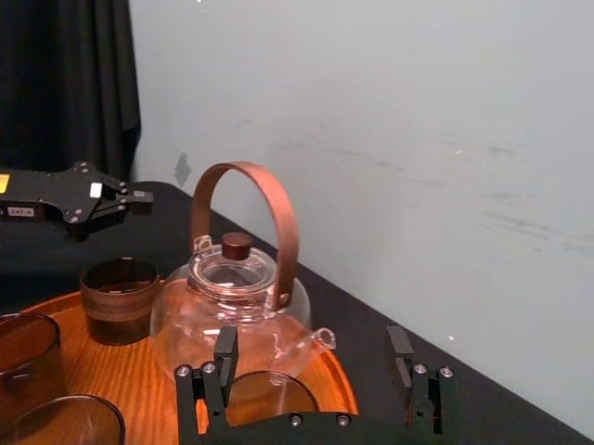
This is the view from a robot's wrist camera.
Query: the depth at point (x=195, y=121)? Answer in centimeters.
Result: 76.5 cm or so.
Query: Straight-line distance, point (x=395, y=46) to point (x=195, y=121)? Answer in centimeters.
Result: roughly 48.4 cm
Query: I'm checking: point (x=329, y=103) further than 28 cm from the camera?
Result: yes
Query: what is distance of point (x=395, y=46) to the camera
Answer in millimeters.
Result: Roughly 408 mm from the viewpoint.
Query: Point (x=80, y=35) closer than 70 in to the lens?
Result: yes
